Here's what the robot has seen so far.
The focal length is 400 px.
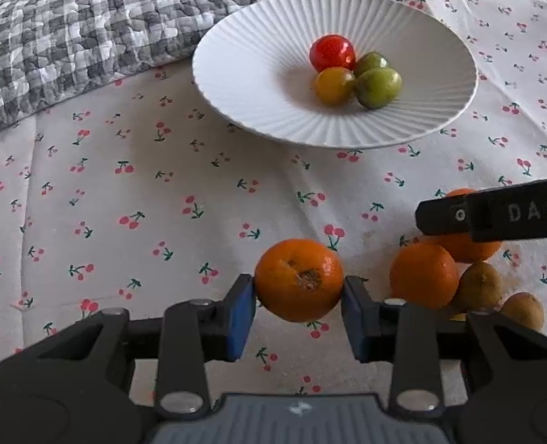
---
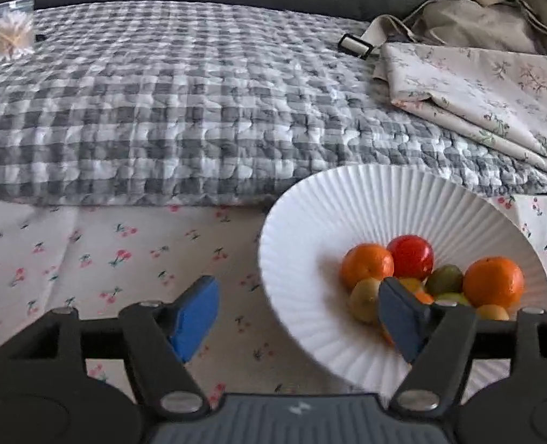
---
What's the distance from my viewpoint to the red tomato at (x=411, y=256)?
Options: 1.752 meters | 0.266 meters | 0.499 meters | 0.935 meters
0.266 meters
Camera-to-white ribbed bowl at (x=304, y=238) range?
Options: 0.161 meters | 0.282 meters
0.282 meters
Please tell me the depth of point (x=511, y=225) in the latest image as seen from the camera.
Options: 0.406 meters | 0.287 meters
0.287 meters
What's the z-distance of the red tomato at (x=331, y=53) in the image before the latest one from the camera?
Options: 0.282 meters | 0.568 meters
0.282 meters
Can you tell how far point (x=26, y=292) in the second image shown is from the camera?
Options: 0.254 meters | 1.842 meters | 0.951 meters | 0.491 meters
0.254 meters
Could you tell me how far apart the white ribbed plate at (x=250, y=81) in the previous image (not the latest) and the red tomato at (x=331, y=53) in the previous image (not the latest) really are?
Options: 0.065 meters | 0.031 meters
0.065 meters
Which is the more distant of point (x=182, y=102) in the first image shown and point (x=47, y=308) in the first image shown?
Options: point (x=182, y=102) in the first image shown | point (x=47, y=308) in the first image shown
point (x=182, y=102) in the first image shown
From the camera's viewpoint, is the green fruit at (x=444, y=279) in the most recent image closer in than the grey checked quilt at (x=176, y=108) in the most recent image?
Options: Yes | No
Yes
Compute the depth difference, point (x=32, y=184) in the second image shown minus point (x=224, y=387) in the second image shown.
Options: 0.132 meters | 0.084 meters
0.084 meters
